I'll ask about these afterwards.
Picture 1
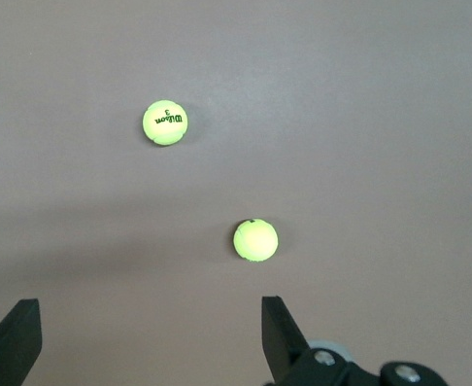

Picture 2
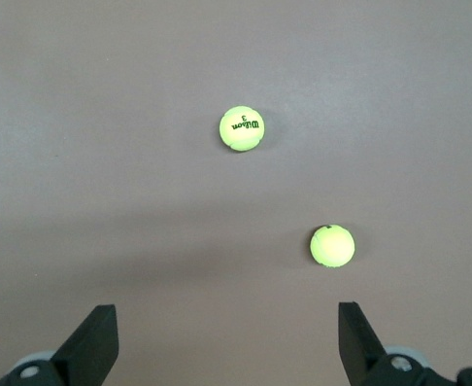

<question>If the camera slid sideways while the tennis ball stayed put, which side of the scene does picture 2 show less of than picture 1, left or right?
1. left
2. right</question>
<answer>2</answer>
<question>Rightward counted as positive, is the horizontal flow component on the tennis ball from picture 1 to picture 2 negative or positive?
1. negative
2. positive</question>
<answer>2</answer>
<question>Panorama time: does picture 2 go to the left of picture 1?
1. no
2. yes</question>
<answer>2</answer>
